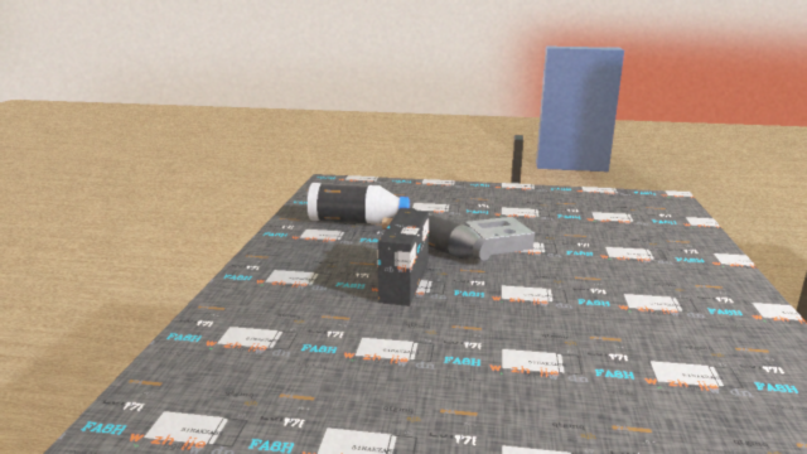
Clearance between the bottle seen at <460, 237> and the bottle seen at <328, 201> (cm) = 5.6
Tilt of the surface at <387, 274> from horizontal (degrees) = 90
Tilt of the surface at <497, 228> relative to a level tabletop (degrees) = 4
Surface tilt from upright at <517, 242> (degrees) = 0
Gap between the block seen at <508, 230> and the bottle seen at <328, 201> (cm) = 10.0
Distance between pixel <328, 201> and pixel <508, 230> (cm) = 28.9
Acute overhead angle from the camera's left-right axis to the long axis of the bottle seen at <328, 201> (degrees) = 8
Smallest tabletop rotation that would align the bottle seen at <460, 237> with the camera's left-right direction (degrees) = 44
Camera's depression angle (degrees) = 21
